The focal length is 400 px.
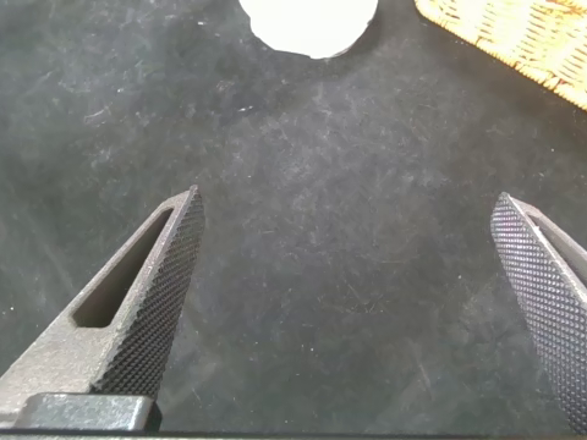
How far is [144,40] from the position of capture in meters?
0.35

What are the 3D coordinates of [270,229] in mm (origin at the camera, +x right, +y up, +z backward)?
(-14, -6, -260)

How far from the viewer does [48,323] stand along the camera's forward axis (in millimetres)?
270

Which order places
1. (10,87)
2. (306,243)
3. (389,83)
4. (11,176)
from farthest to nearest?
(10,87)
(11,176)
(389,83)
(306,243)

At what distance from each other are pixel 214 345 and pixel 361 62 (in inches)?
8.73

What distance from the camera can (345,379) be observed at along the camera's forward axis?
0.722 feet

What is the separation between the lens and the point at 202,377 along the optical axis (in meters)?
0.24

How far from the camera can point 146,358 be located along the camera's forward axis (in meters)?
0.09

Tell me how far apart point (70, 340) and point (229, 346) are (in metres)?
0.17

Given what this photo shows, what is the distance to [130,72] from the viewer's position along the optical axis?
336 mm

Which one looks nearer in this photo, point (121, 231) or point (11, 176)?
point (121, 231)

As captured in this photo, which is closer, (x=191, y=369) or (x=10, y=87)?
(x=191, y=369)

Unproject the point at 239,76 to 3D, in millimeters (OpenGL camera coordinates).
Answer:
(-41, 111, -311)

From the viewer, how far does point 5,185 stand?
0.32 meters

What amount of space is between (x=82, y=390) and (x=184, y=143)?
9.64 inches

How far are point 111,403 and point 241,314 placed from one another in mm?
176

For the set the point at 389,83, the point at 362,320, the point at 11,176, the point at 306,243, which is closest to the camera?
the point at 362,320

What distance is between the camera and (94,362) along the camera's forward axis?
0.08 metres

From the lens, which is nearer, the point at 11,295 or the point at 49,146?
the point at 11,295

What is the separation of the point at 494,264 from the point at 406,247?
51mm

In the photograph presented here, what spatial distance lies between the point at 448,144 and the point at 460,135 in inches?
0.43

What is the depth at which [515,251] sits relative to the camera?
11.0 centimetres

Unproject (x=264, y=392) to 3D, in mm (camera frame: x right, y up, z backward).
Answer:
(-16, -99, -227)
